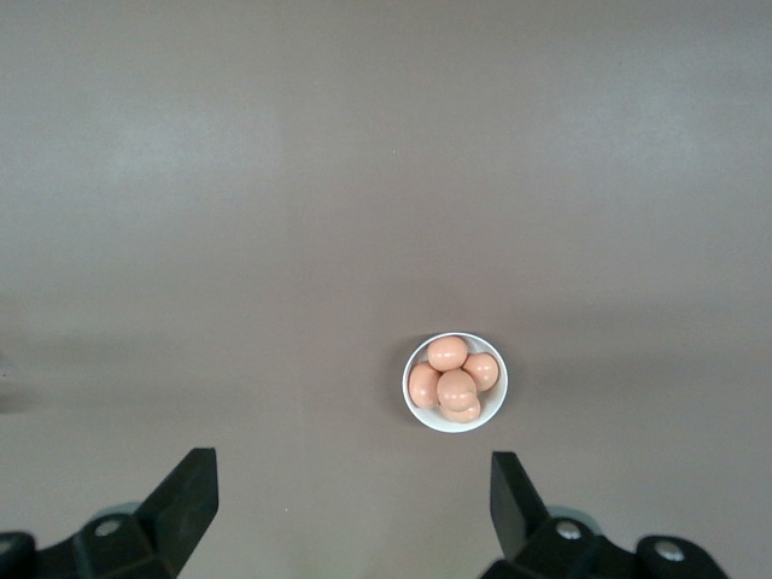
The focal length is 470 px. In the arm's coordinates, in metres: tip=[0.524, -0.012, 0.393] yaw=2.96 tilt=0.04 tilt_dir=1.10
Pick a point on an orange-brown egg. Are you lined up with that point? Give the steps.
Orange-brown egg: pixel (422, 385)
Spot straight below the gripper: (379, 291)
Error right in the picture: about 0.048 m
Error up in the picture: about -0.099 m
Picture right, in the arm's axes = (cos(yaw), sin(yaw)) = (cos(2.96), sin(2.96)) = (-0.984, 0.181)
Picture up, in the arm's axes = (-sin(yaw), cos(yaw)) = (-0.181, -0.984)
Move = error right * picture right + error up * picture up = 0.048 * (-0.984, 0.181) + (-0.099) * (-0.181, -0.984) = (-0.029, 0.106) m
Goal = tip + move = (0.524, -0.012) + (-0.029, 0.106) = (0.495, 0.094) m
Length of the move = sqrt((-0.029)^2 + 0.106^2) = 0.110 m
Lined up (within 0.02 m)? 0.110 >= 0.02, so no
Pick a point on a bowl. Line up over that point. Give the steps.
Bowl: pixel (491, 398)
Spot straight below the gripper: (379, 291)
Error right in the picture: about 0.128 m
Error up in the picture: about -0.123 m
Picture right, in the arm's axes = (cos(yaw), sin(yaw)) = (cos(2.96), sin(2.96)) = (-0.984, 0.181)
Picture up, in the arm's axes = (-sin(yaw), cos(yaw)) = (-0.181, -0.984)
Move = error right * picture right + error up * picture up = 0.128 * (-0.984, 0.181) + (-0.123) * (-0.181, -0.984) = (-0.104, 0.144) m
Goal = tip + move = (0.524, -0.012) + (-0.104, 0.144) = (0.420, 0.132) m
Length of the move = sqrt((-0.104)^2 + 0.144^2) = 0.178 m
Lined up before the move (within 0.02 m)? 0.178 >= 0.02, so no
